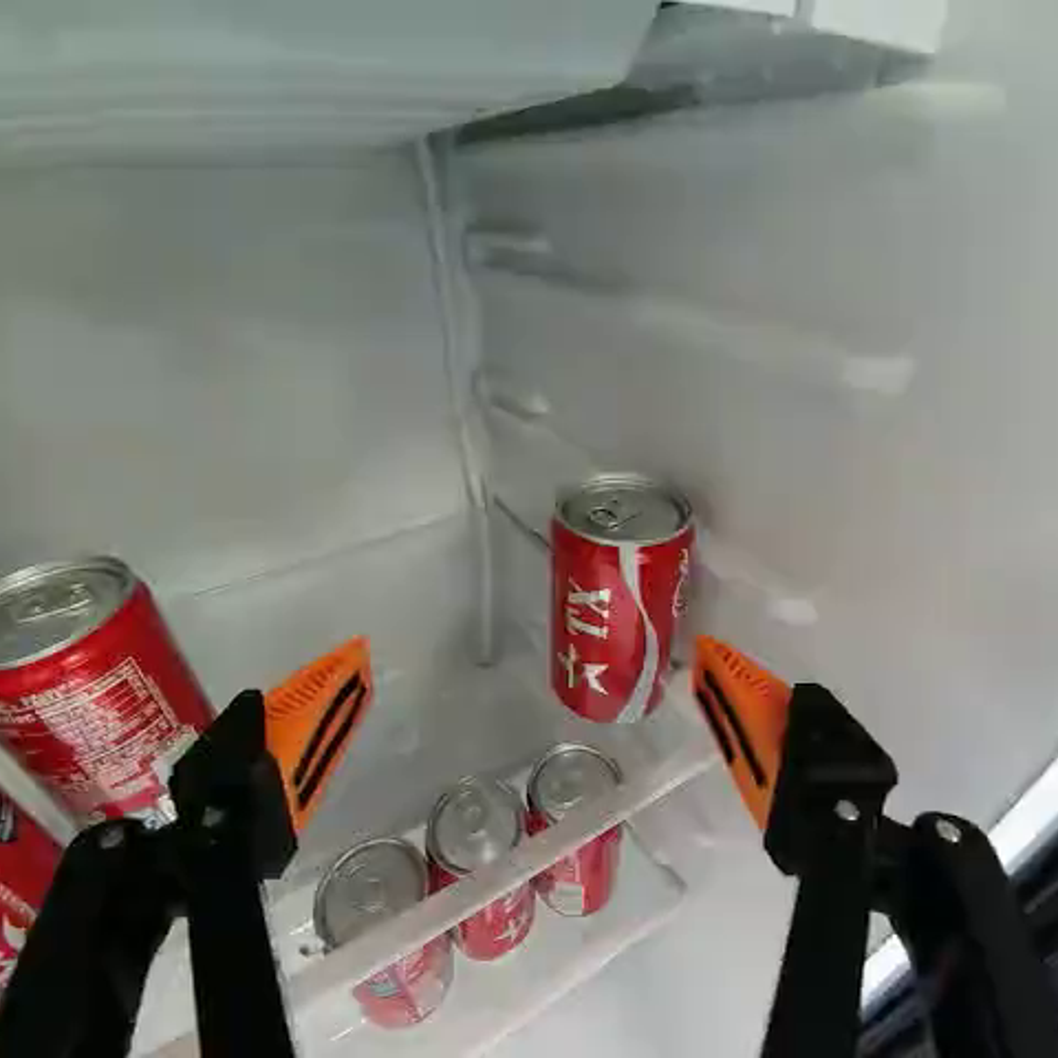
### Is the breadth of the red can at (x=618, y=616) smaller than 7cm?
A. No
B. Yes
B

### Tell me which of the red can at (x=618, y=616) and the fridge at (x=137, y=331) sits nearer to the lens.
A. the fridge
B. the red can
B

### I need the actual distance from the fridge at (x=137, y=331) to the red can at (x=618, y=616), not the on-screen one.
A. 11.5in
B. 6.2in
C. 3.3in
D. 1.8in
A

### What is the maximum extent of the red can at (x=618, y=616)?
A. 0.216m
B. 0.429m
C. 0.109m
C

